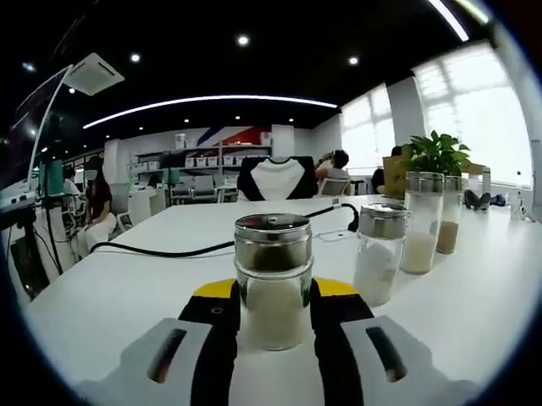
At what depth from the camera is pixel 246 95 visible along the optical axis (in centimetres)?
306.5

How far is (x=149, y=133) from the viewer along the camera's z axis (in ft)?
13.06

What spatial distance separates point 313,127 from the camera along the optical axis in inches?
202.55

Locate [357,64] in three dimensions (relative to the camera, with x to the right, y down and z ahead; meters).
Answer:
(1.452, -2.442, 2.210)

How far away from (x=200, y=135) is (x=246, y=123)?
1.39 meters

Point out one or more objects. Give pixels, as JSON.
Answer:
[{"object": "white table", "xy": [128, 296]}, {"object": "black cable", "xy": [171, 254]}, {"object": "short glass seasoning bottle", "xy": [272, 283]}]

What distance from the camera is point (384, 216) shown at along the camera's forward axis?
4.66 inches

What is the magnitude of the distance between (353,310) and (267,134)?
5058 millimetres

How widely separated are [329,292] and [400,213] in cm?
8.9

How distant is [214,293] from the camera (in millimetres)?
85

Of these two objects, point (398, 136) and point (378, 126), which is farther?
point (378, 126)

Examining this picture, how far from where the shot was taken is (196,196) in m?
3.66

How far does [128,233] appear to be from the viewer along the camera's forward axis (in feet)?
0.99

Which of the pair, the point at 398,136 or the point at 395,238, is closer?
the point at 395,238

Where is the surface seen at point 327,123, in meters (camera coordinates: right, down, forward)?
(1.404, -2.165, 4.413)

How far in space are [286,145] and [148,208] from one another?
3.94m

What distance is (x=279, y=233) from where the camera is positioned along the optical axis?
0.08 metres

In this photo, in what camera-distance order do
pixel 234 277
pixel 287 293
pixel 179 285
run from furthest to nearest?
1. pixel 234 277
2. pixel 179 285
3. pixel 287 293
